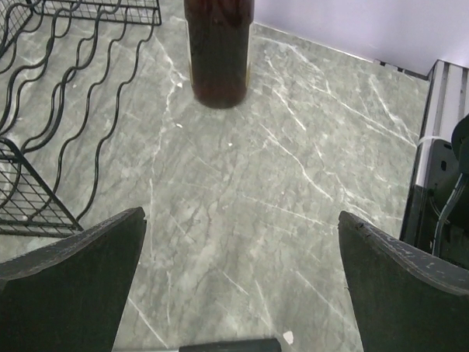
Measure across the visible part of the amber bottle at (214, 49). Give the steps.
True span ≈ 6.8 cm
Edges: (189, 49), (248, 49)
Span in pixels = 248 − 189 = 59 px
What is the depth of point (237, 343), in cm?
26.9
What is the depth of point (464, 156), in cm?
28.5
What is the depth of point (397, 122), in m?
0.450
